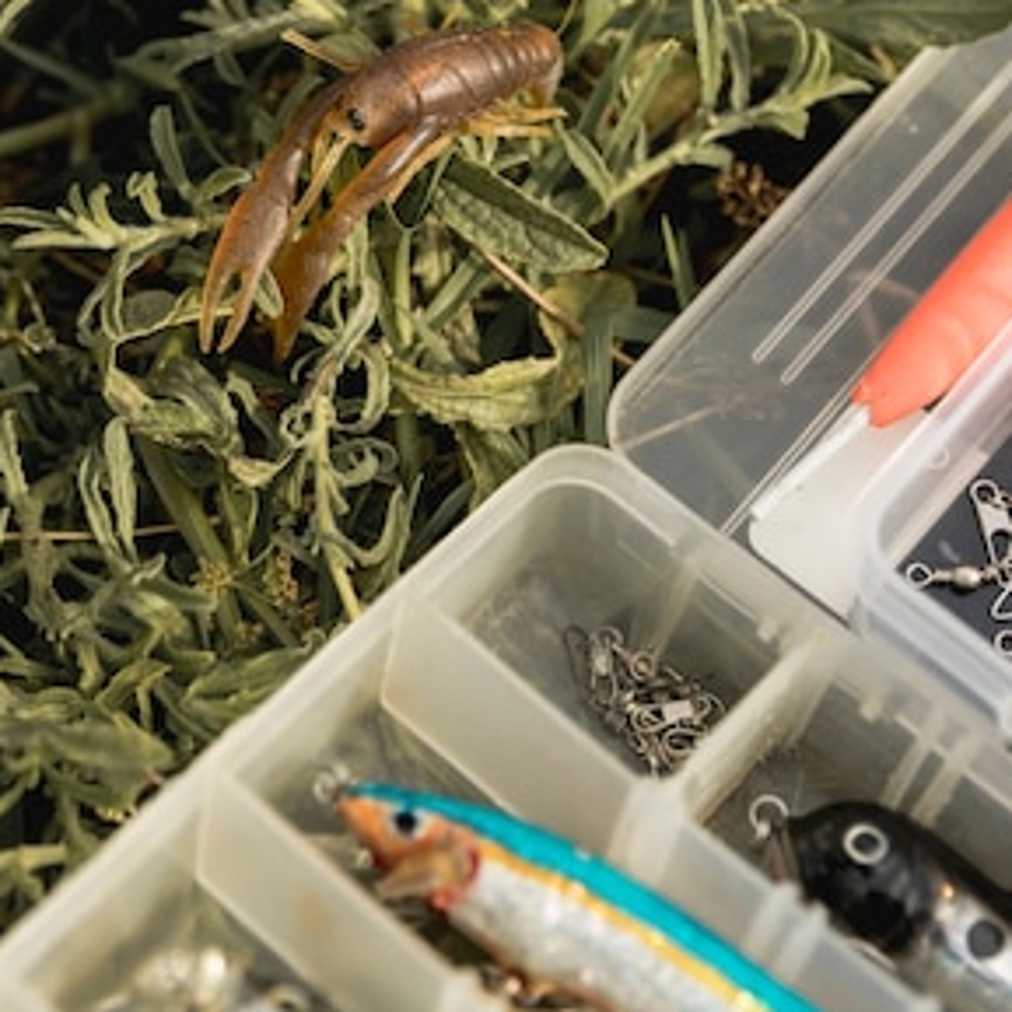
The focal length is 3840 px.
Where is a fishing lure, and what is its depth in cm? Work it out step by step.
Position in the image: (393, 145)
Edges: (201, 316), (527, 22)
Apparent span = sqrt((527 - 201)^2 + (316 - 22)^2) = 439 px
Real span: about 6.8 cm
Distance = focal length * real span / apparent span = 3840 * 6.8 / 439 = 59.5 cm
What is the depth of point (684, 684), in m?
0.598
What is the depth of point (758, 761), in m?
0.591
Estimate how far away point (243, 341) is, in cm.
63.4
